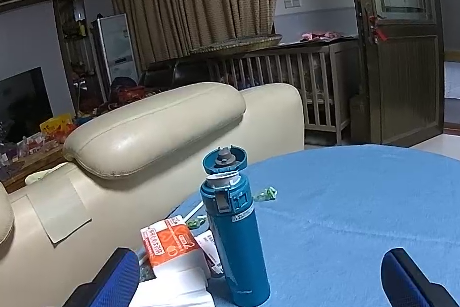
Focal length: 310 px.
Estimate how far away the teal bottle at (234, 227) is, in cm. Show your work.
Real span ≈ 6.1 cm
Opposite edges: (211, 231), (257, 224)
Apparent span = sqrt((257 - 211)^2 + (231 - 224)^2) = 47 px
Distance = focal length * real span / apparent span = 310 * 6.1 / 47 = 40.2 cm
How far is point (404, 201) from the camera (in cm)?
66.8
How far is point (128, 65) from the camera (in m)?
3.890
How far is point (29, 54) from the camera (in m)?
3.203
